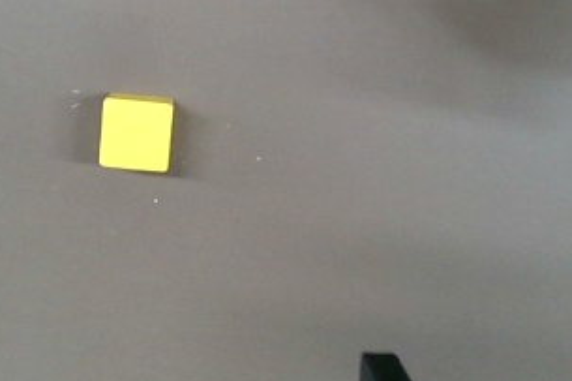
How far is the small bright yellow cube from me, looking through this camera?
=> 51.6 cm.
Tell me how wide the small bright yellow cube is.
=> 4.9 cm.
